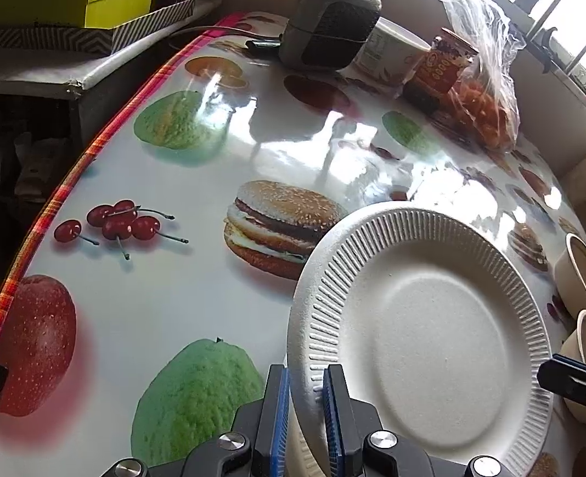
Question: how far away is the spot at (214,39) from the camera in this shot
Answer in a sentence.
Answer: The distance from the camera to the spot at (214,39) is 39.5cm.

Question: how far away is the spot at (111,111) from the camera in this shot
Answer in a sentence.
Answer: The distance from the camera to the spot at (111,111) is 40.5cm.

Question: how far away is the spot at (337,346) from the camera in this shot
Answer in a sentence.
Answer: The distance from the camera to the spot at (337,346) is 13.5cm.

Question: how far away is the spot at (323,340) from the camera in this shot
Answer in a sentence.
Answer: The distance from the camera to the spot at (323,340) is 13.2cm.

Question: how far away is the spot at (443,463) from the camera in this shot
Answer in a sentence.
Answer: The distance from the camera to the spot at (443,463) is 6.3cm.

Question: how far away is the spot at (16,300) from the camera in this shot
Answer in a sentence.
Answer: The distance from the camera to the spot at (16,300) is 14.1cm.

